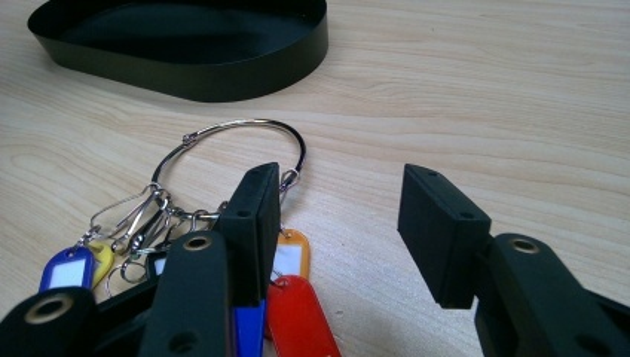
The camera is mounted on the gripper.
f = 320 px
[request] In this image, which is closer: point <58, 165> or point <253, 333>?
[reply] Point <253, 333>
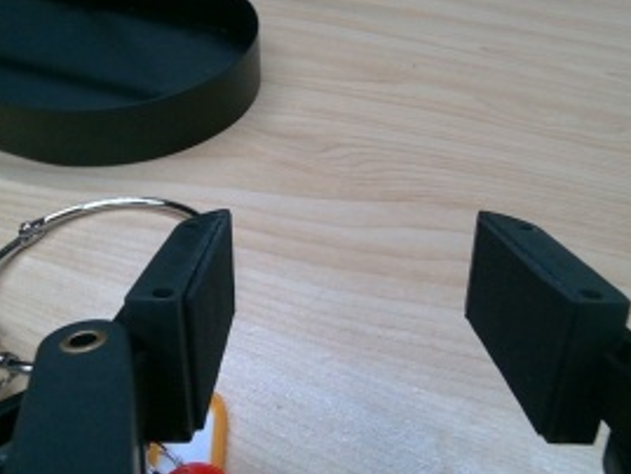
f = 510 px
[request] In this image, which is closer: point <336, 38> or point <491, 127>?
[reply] Point <491, 127>
